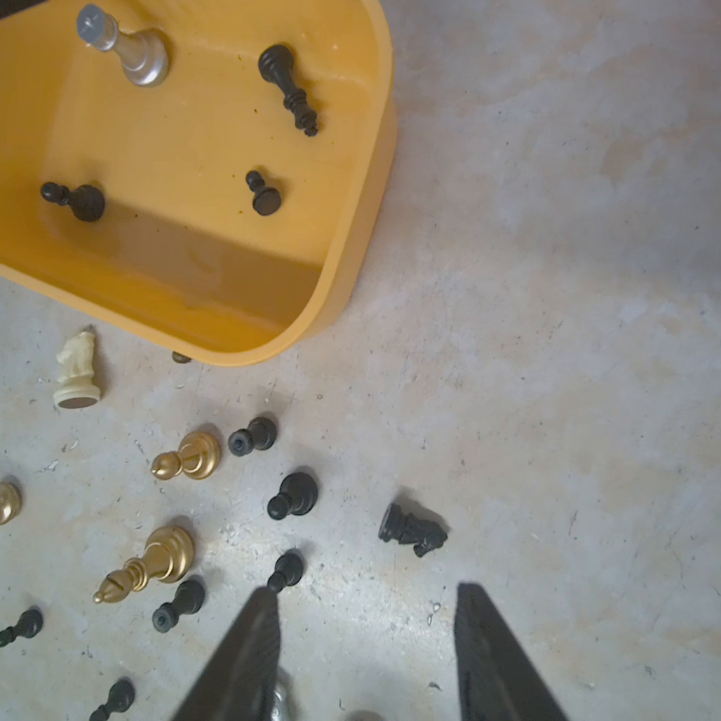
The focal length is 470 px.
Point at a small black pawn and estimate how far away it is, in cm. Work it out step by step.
Location: (295, 500)
Edge pixels: (279, 520), (310, 476)
Size in pixels = √((310 − 279)² + (520 − 476)²) = 54 px
Physical size ≈ 2.8 cm
Depth = focal length × physical size / size in pixels = 470 × 2.8 / 54 = 24.4 cm
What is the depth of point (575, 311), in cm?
22.2
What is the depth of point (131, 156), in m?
0.29
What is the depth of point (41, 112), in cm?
28.9
